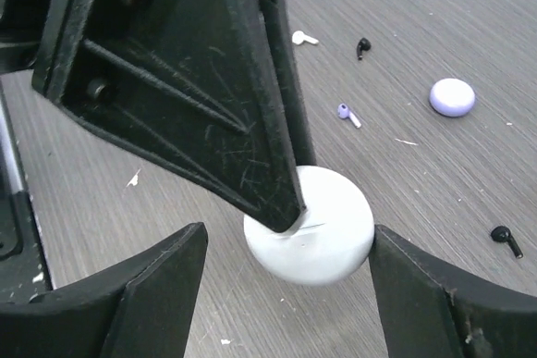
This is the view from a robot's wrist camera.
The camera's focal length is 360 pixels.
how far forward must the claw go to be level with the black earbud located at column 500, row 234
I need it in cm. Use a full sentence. In the pointing direction, the distance still to close between the jaws and the black earbud located at column 500, row 234 is 9.9 cm.
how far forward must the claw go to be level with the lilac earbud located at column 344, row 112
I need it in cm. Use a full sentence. In the pointing direction, the distance still to close between the jaws and the lilac earbud located at column 344, row 112 is 24.1 cm.
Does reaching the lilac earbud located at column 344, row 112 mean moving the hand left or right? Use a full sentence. Relative to the gripper, the lilac earbud located at column 344, row 112 is on the right.
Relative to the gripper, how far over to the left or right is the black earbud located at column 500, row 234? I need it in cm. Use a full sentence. Centering the tool tip on the black earbud located at column 500, row 234 calls for a sideways translation of 19.6 cm to the right.
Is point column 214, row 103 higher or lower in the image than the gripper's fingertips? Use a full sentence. In the image, point column 214, row 103 appears higher than the gripper's fingertips.
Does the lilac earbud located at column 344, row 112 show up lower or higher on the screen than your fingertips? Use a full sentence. The lilac earbud located at column 344, row 112 is higher in the frame.
